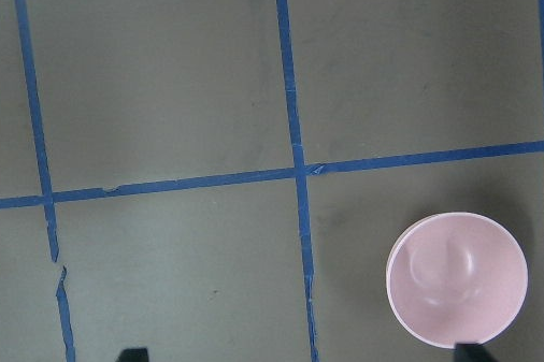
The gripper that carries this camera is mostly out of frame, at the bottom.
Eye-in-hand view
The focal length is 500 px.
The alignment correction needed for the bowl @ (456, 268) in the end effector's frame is 6.6 inches to the right and 2.3 inches down.
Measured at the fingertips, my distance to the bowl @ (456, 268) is 13.8 inches.
